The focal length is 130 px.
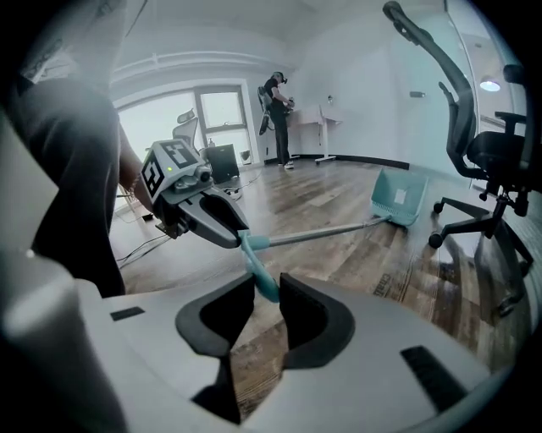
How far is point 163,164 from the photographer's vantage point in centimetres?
13.1

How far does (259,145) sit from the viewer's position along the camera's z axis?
248.7 cm

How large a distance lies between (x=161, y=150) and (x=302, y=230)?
52.5cm

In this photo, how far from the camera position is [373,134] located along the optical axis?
4.705 feet

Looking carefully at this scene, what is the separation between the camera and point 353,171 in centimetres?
132.4

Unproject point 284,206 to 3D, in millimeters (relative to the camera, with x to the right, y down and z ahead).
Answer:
(81, -38, 765)

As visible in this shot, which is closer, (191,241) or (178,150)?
(178,150)

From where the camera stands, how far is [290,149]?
301.5cm

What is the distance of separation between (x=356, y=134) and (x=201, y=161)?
242.7cm

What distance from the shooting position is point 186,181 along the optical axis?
17.1 cm

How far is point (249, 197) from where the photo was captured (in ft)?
3.29

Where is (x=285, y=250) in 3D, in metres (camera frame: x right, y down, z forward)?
(0.055, 0.137, 0.450)

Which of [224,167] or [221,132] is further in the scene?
[221,132]

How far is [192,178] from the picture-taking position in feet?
0.60

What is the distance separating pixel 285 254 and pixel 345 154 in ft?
7.71

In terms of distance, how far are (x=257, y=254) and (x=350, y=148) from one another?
2.38 meters

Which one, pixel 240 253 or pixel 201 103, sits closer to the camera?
pixel 240 253

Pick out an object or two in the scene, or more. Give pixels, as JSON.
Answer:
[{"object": "pan", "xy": [400, 196]}]
